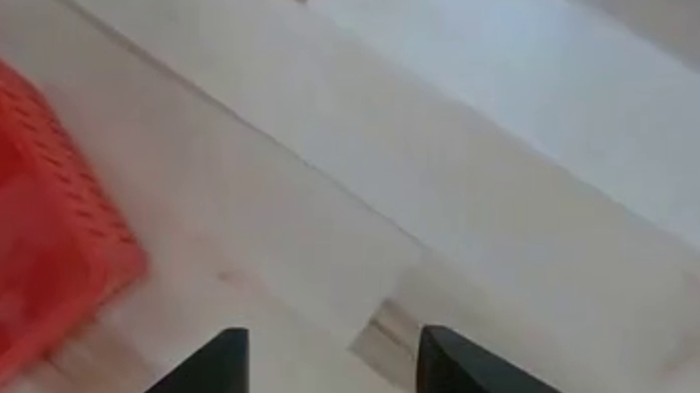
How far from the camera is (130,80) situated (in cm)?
23.8

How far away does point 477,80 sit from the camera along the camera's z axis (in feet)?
0.703

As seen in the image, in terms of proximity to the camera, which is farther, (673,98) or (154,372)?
(154,372)

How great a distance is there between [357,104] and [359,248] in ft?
0.158

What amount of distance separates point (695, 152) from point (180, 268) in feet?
0.552

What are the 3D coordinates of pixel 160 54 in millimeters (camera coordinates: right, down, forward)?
(-71, -52, 236)

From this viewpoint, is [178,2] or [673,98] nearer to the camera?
[673,98]

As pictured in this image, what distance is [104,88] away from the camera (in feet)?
0.788

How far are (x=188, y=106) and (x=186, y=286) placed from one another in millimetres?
65

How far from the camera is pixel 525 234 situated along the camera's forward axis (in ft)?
0.683

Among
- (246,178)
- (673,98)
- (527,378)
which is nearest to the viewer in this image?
(527,378)

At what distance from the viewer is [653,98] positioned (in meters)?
0.204

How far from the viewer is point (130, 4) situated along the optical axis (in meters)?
0.240

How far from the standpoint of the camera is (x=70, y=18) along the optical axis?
245 mm

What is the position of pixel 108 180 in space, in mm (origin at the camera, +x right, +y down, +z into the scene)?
(-92, -6, 237)

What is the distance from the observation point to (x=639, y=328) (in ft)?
0.656

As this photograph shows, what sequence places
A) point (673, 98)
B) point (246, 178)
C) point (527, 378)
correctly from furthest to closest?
point (246, 178) → point (673, 98) → point (527, 378)

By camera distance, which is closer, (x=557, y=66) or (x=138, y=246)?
(x=557, y=66)

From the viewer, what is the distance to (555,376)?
0.203 m

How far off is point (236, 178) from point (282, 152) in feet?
0.062

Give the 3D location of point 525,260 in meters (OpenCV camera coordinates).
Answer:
(0.054, 0.020, 0.208)

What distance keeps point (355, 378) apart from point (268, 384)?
0.031 m

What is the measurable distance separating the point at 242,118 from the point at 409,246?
0.242 feet
